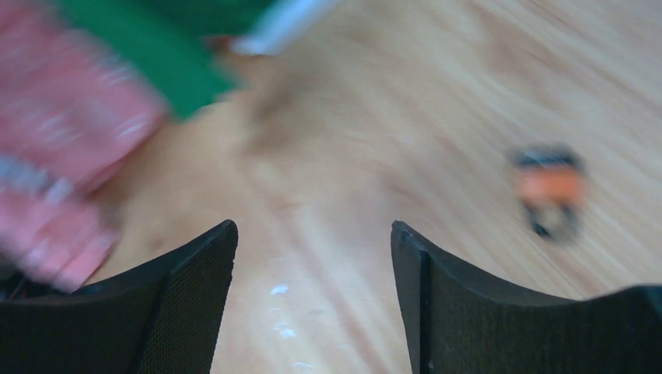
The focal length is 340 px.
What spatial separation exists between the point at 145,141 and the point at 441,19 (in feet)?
1.334

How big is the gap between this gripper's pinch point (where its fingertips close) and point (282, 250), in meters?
0.207

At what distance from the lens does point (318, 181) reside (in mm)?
359

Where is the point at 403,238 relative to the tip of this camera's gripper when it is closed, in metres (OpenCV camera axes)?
(0.034, 0.001, -0.023)

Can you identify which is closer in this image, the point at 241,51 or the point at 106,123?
the point at 106,123

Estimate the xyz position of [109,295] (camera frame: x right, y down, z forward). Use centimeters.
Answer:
(-4.4, 2.2, 6.7)

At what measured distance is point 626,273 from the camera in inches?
9.87

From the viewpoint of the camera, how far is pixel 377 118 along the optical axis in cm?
36.1

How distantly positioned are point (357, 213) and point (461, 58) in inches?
7.80

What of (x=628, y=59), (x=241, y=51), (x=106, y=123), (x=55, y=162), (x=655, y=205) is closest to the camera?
(x=655, y=205)

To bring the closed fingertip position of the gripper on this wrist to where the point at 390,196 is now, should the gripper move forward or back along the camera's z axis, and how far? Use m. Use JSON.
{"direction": "forward", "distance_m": 0.179}

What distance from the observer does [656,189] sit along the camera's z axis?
10.30 inches

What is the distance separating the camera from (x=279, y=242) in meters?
0.350

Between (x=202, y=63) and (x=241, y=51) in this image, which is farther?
(x=241, y=51)

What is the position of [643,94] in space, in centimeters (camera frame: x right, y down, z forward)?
(27.1, -7.8, 28.6)

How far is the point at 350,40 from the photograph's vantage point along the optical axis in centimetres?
40.8

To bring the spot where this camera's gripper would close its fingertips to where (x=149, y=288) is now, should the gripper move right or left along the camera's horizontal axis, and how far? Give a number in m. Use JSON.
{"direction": "left", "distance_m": 0.035}

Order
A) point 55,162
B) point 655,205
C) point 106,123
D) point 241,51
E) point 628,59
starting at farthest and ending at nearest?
1. point 241,51
2. point 106,123
3. point 55,162
4. point 628,59
5. point 655,205

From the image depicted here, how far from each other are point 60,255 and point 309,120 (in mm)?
321

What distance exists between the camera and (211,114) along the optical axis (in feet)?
1.450

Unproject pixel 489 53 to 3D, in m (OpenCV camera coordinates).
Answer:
(0.166, -0.136, 0.344)

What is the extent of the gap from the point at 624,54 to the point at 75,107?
57.4cm

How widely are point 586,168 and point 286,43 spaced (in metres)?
0.362

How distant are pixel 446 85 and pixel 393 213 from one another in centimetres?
14.7

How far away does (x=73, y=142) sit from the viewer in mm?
383

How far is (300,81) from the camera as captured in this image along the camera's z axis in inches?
16.23

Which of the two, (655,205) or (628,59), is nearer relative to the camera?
(655,205)
